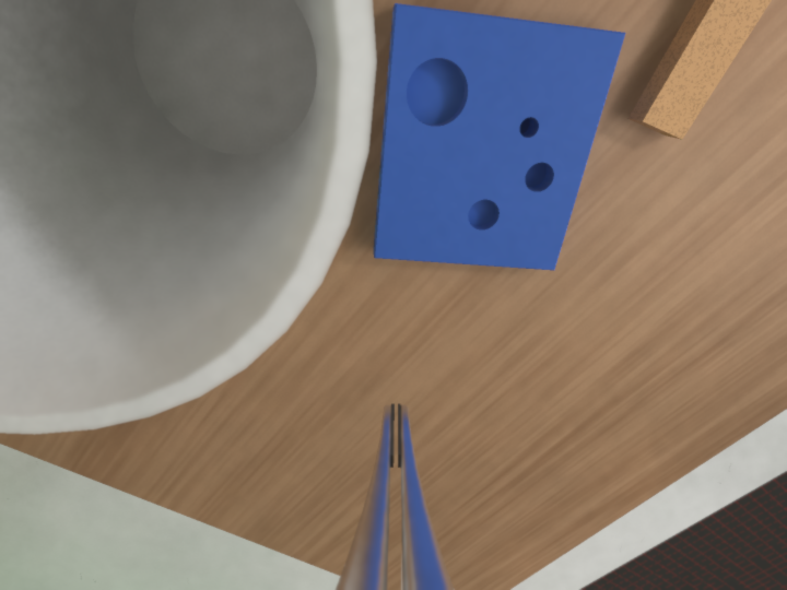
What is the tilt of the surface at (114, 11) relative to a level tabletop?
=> 83 deg
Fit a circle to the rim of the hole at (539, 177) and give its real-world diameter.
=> 0.010 m
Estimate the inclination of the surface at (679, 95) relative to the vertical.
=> 90 deg
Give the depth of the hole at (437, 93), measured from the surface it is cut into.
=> 0.006 m
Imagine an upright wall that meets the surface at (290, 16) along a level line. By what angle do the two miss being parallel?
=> 90 deg
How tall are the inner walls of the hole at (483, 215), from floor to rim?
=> 0.005 m
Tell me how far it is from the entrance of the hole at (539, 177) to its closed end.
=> 0.007 m
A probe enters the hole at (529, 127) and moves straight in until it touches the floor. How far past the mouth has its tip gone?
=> 0.009 m
